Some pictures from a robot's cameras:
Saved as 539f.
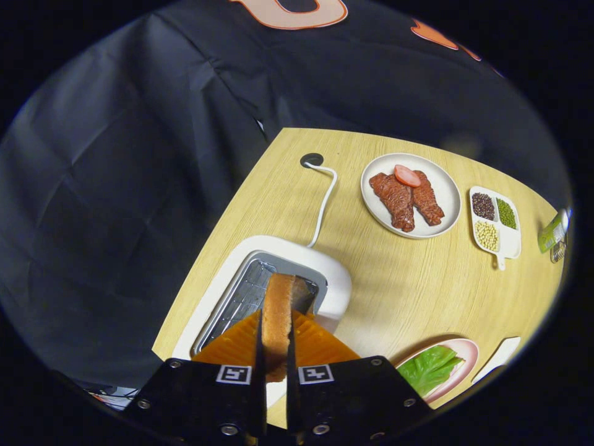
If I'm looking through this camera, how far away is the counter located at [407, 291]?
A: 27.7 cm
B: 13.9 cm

A

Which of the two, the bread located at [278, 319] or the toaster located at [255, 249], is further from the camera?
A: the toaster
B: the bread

A

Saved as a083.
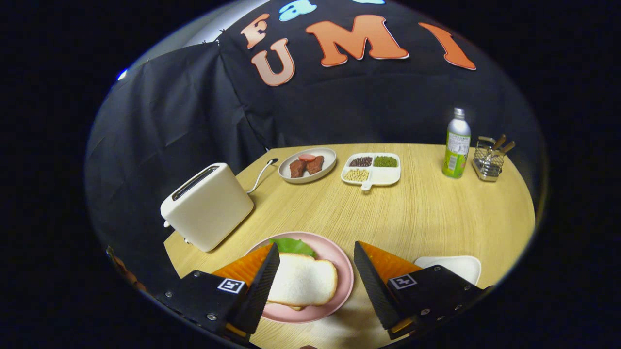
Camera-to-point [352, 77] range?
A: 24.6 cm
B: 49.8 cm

B

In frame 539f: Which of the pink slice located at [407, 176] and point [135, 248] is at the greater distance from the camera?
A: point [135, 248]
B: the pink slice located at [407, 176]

A

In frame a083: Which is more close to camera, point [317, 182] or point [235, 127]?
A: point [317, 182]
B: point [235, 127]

A

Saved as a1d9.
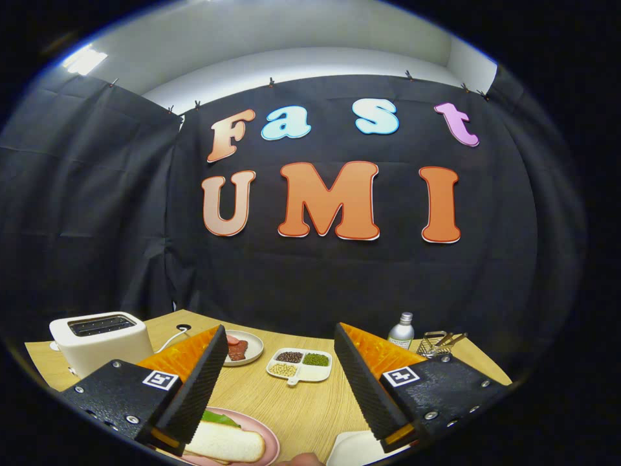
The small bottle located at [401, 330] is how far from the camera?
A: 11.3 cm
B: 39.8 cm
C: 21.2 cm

B

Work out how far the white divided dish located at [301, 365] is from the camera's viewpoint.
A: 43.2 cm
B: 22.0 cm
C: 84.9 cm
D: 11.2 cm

A

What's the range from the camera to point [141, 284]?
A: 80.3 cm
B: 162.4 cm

A

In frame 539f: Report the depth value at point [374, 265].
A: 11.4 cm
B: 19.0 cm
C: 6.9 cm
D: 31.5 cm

D

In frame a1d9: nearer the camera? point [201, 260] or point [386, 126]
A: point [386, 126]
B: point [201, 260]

A

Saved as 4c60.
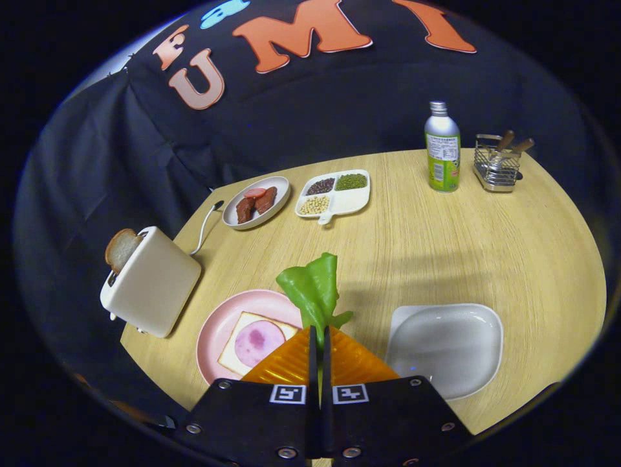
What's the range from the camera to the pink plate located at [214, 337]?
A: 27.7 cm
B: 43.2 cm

A

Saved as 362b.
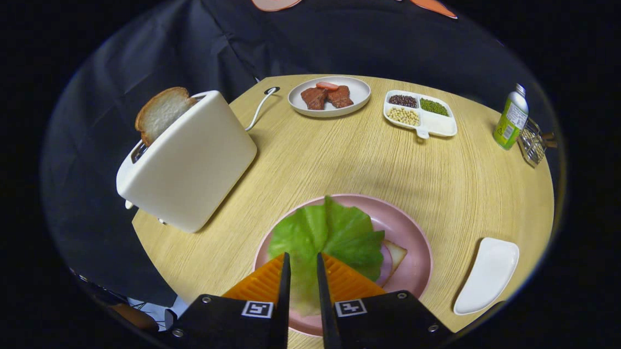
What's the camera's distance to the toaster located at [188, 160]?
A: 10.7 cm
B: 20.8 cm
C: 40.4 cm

B

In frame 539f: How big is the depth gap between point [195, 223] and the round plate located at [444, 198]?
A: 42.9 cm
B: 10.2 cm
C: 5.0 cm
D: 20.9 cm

A

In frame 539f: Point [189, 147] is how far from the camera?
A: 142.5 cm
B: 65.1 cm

B

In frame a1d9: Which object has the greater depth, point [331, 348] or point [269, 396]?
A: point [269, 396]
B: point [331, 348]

B

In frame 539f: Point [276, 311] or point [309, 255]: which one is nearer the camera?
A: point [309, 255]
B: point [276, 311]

B

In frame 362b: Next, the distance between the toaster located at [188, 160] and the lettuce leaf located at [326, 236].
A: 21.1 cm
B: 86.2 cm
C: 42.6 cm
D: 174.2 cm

A

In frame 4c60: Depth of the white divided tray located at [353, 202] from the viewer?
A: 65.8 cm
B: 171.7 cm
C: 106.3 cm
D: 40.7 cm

D

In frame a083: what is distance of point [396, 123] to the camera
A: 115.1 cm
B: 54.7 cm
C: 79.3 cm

B

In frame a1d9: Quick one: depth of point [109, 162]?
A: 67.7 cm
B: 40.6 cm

A

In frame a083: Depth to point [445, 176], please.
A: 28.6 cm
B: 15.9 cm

A

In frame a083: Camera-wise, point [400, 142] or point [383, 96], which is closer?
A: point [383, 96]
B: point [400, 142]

A

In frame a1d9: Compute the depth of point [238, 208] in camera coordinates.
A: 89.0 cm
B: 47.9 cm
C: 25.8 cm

A

